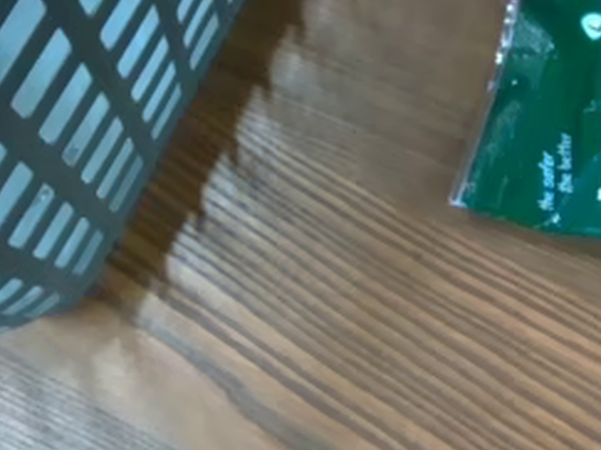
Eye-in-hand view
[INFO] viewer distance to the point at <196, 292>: 0.388 metres
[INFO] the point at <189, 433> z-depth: 0.371 metres
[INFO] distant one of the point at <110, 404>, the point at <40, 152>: the point at <110, 404>
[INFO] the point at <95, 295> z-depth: 0.393 metres
